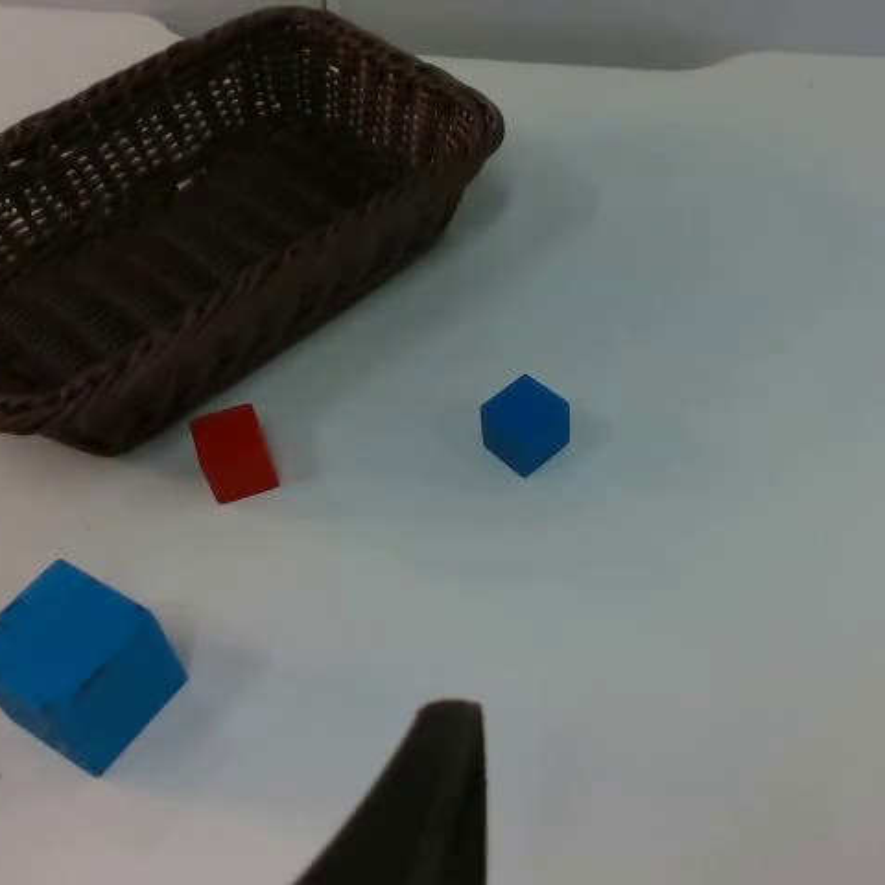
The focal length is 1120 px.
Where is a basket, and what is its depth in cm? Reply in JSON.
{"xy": [185, 205], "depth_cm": 63.4}
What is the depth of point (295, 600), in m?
0.469
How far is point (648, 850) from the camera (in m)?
0.393
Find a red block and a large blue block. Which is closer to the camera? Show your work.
Red block: pixel (235, 452), depth: about 48.7 cm
Large blue block: pixel (72, 666), depth: about 39.6 cm
Depths: 39.6 < 48.7
Answer: large blue block
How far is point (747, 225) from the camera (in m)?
0.612
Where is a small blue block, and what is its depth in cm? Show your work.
Position in the image: (528, 424)
Edges: (494, 455), (557, 393)
Size in the image = sqrt((557 - 494)^2 + (455 - 393)^2) = 88 px
True size: about 4.1 cm
Distance = focal length * true size / size in the image = 1120 * 4.1 / 88 = 52.2 cm
